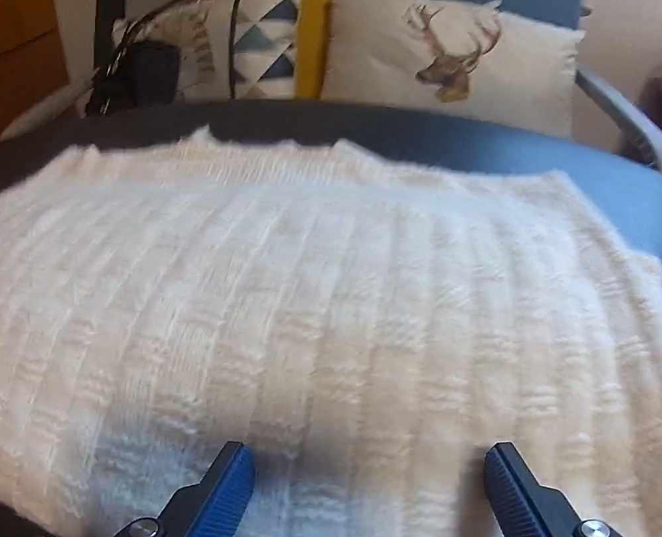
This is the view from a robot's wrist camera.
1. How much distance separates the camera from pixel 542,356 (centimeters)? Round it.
13
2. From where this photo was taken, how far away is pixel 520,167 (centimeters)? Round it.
30
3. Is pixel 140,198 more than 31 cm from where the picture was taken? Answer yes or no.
no
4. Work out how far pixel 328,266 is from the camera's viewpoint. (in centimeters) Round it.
16
